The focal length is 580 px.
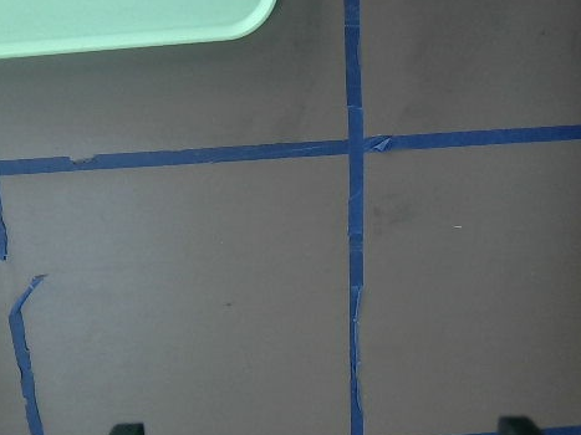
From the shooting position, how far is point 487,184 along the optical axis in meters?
0.401

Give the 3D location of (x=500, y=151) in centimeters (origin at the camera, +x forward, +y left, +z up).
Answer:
(39.6, -14.2, 4.5)

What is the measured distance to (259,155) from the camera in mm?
384

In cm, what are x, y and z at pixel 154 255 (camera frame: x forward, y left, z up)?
(39.7, 9.4, -2.6)

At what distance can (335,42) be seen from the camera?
0.368 m

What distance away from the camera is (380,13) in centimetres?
36.5

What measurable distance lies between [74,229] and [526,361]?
34.6 centimetres

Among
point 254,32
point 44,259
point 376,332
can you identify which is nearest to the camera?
point 254,32

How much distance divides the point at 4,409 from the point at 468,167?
37.8 centimetres

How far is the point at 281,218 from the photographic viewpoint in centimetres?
39.7

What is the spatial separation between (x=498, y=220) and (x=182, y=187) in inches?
8.68

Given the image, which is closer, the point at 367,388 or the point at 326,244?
the point at 326,244

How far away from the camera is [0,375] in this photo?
1.355ft

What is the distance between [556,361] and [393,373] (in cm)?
12.5

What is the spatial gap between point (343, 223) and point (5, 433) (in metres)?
0.298

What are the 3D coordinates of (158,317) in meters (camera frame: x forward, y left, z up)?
(0.410, 0.094, -0.072)

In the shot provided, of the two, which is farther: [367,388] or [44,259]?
[367,388]

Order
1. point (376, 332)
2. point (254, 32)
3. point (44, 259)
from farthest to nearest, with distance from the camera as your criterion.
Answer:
1. point (376, 332)
2. point (44, 259)
3. point (254, 32)

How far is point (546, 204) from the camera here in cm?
40.9

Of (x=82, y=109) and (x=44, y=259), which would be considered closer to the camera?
(x=82, y=109)

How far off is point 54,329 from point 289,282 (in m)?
0.171

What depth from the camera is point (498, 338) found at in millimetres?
435

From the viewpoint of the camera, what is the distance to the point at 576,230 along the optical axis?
416 mm
